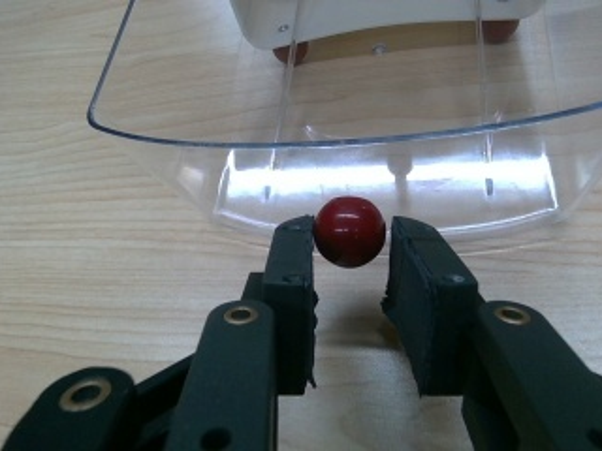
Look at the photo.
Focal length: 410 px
Q: Tell me the distance from the viewpoint to the tray seen at <392, 121>. [cm] Leave out the unit.
A: 16
Q: How much is the distance from the tray seen at <392, 121> to point <32, 384>, in cm? Leave out the unit.
A: 16
Q: Does point <32, 384> fall at a range of less than 20 cm from the camera?
A: Yes
Q: how far away is point <535, 203> from the camera in this shot
[cm] Leave out the unit.
A: 12
Q: Give me the range from the camera to point <8, 378>. [cm] Leave out the unit.
A: 14
Q: Checking: how far is point <8, 91> from point <46, 320>, in cm? Leave out the unit.
A: 20
Q: Tell me the distance between the camera and point <535, 305>. [cm] Leave out the unit.
A: 11
Q: What's the camera depth reading for point <444, 198>, in cm? Leave out the unit.
A: 13
